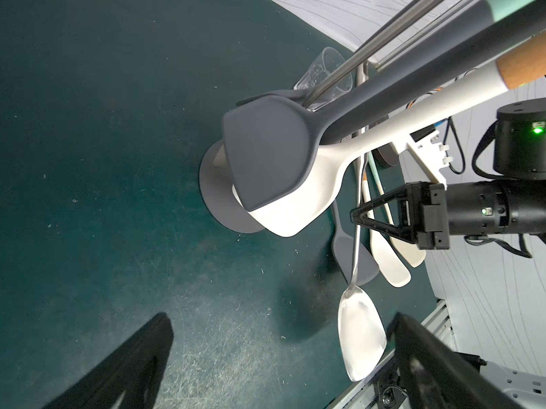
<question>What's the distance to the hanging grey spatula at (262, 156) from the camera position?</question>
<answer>~0.207 metres</answer>
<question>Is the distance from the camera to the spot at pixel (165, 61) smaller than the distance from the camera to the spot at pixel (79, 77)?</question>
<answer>no</answer>
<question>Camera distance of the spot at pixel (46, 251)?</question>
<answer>~0.213 metres</answer>
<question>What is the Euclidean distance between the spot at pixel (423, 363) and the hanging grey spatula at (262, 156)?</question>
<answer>~0.170 metres</answer>
